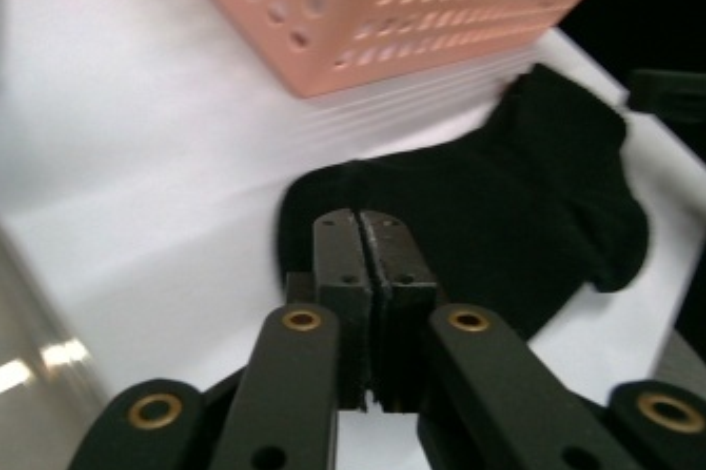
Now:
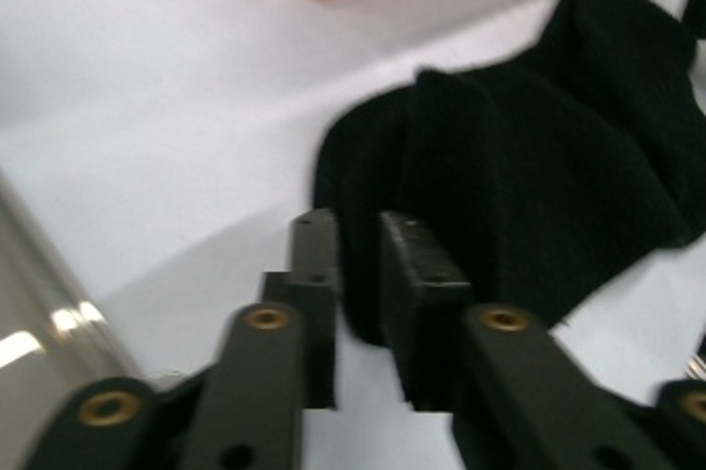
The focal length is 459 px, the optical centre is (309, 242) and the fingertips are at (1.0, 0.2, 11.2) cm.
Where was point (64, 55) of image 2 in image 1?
[79, 147]
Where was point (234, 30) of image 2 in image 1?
[227, 126]
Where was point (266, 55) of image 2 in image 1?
[254, 148]
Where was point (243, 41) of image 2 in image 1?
[233, 135]
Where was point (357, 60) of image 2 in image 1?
[333, 152]
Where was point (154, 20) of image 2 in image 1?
[157, 117]
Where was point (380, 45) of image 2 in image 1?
[355, 140]
